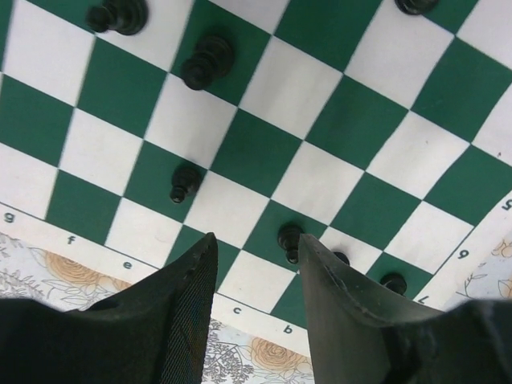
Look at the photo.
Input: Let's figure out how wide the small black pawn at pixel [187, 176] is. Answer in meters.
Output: 0.014 meters
